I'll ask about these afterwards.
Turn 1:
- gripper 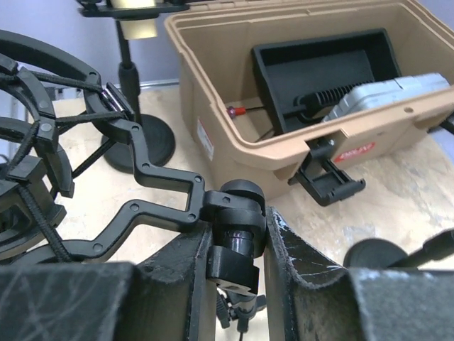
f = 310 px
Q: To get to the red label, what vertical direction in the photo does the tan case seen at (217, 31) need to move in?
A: down
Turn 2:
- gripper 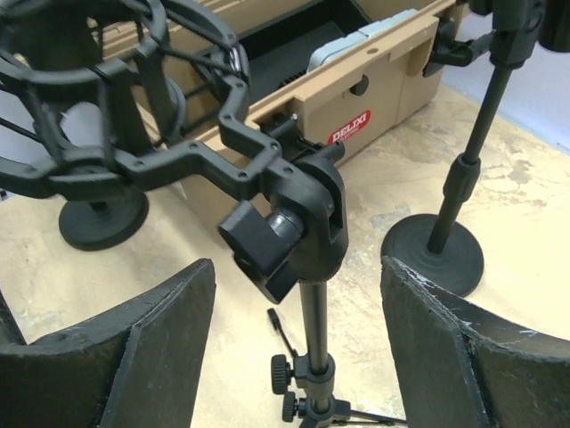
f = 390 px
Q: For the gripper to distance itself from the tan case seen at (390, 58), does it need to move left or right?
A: left
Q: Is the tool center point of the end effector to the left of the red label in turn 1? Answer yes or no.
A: Yes
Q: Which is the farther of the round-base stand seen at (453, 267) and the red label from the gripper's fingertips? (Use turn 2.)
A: red label
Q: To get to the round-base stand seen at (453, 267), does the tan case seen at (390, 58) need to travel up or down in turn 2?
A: down
